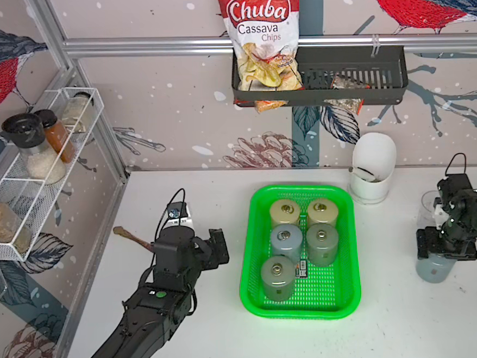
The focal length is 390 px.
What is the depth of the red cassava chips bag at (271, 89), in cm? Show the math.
Real size ≈ 14.1 cm
Opposite edges: (240, 90), (302, 88)
Size in the image = √((302 − 240)² + (90 − 88)²) = 62 px
Depth = focal length × real size ÷ size in the image = 390 × 14.1 ÷ 62 = 88.7 cm
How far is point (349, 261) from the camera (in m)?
0.911
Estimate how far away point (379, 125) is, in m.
1.177
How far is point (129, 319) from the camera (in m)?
0.570
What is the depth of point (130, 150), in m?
1.217
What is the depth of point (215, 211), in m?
1.146
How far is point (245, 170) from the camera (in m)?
1.239
